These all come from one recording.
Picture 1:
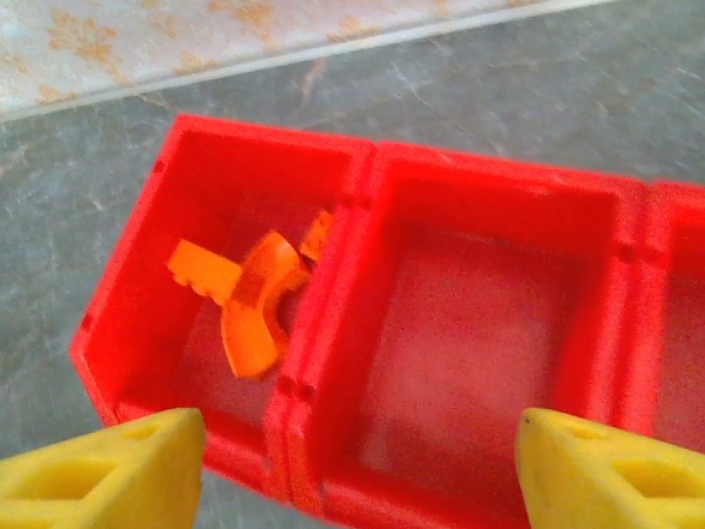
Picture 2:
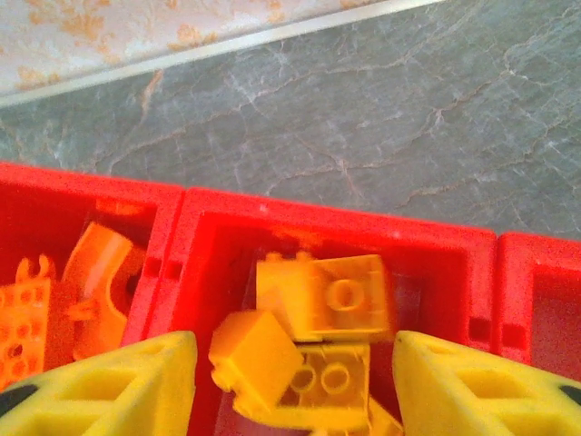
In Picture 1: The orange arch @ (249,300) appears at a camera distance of 27 centimeters.
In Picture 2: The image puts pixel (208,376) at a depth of 17 centimeters.
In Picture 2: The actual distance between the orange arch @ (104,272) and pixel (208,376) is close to 8 centimeters.
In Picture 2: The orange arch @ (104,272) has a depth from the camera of 19 centimeters.
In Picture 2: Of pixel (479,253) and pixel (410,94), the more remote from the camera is pixel (410,94).
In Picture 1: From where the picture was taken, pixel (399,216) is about 26 centimeters away.
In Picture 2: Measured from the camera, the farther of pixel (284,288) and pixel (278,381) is pixel (284,288).
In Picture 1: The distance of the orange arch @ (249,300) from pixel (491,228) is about 14 centimeters.
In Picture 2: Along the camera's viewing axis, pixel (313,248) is 17 centimeters out.
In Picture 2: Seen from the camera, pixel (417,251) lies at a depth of 14 centimeters.
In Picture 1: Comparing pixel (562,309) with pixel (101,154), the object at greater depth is pixel (101,154).
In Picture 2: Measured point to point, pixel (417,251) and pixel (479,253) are 2 centimeters apart.
